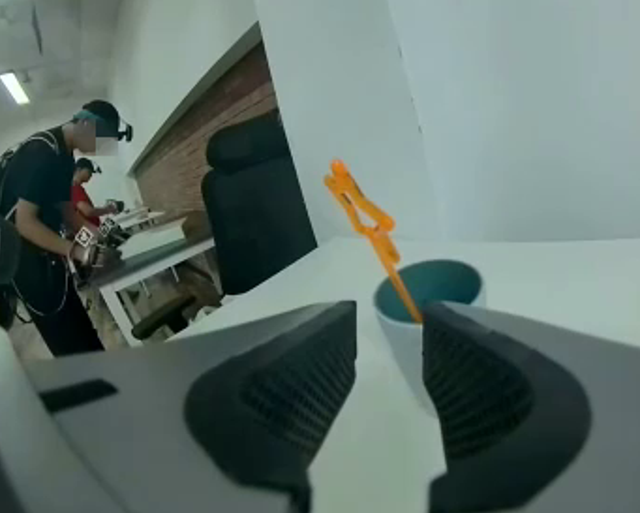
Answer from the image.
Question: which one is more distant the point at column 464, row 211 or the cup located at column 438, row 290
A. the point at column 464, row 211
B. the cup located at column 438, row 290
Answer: A

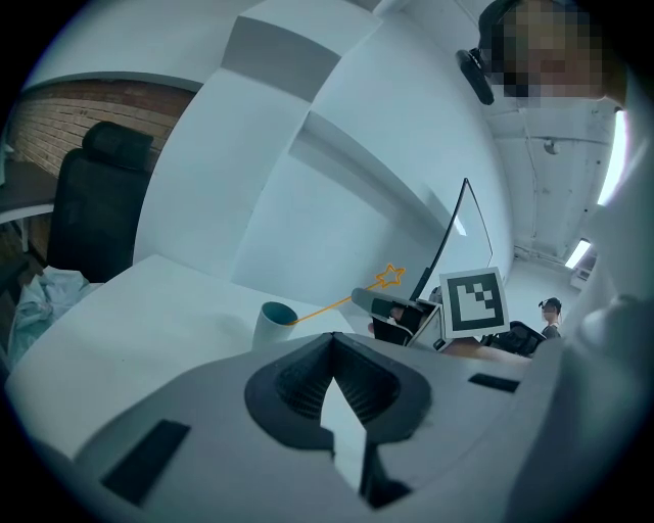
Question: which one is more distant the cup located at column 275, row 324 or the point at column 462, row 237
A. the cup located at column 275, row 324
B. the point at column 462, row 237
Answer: B

